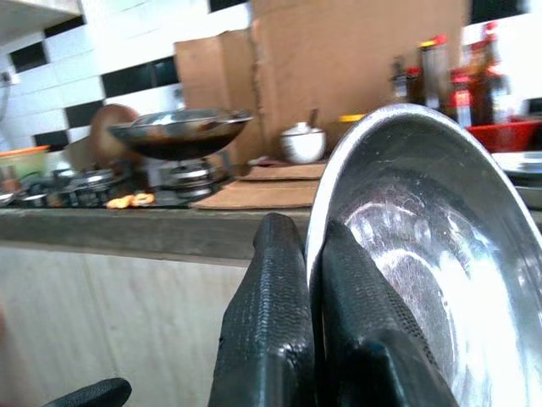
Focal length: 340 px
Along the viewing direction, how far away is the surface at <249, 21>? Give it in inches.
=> 40.2 inches
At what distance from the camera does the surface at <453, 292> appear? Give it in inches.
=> 6.5 inches
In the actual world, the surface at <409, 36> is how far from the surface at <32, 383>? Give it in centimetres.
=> 146.2 centimetres
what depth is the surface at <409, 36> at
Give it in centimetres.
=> 85.8 centimetres
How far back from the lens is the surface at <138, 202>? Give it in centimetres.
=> 71.3 centimetres
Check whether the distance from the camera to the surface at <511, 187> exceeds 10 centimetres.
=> yes
